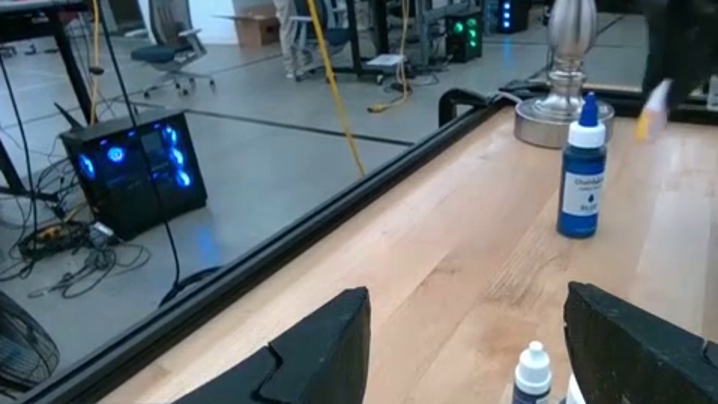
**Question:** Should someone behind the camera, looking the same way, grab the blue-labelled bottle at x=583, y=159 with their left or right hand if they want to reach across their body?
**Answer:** Left

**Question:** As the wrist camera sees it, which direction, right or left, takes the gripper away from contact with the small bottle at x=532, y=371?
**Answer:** Left

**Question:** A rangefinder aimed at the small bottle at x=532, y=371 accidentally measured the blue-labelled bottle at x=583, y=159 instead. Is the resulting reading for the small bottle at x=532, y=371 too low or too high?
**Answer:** Too high

